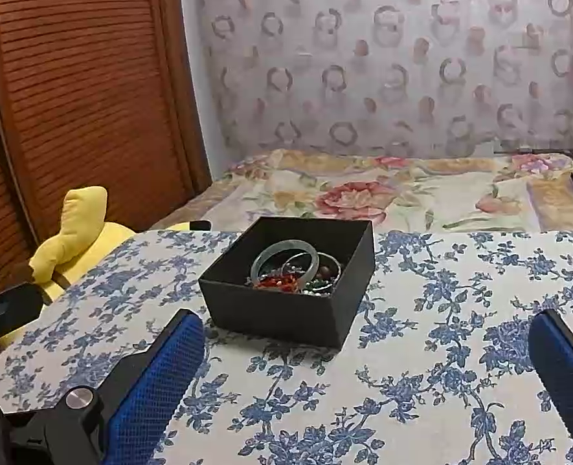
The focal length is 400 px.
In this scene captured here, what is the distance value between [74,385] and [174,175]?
1.18m

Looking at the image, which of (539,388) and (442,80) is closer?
(539,388)

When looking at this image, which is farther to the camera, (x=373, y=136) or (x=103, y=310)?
(x=373, y=136)

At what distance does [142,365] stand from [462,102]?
215.7 cm

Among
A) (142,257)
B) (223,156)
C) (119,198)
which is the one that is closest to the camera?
(142,257)

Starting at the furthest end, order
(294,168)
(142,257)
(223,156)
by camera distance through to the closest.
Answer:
(223,156) > (294,168) > (142,257)

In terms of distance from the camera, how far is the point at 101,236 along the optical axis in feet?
2.55

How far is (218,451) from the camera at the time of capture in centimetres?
25.1

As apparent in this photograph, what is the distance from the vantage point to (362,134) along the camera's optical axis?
2.16 metres

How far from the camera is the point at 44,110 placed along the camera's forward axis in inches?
34.34

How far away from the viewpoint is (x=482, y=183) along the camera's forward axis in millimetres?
1174

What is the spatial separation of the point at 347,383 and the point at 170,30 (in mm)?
1419

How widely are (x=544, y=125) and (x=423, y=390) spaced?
6.766ft

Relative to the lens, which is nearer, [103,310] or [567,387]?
[567,387]

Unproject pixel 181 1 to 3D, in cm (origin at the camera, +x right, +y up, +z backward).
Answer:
(-68.4, 132.5, -202.2)

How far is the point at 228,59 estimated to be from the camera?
7.234ft

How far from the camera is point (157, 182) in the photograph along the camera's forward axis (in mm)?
1354

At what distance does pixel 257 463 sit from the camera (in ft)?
0.78

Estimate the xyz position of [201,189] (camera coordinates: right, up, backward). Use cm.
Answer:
(-35.7, 17.2, -163.7)

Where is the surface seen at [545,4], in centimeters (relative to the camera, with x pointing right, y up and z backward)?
(125.7, 116.0, -144.9)

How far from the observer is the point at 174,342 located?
10.3 cm

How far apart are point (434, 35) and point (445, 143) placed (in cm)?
60.2

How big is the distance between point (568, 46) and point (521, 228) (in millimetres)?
1381
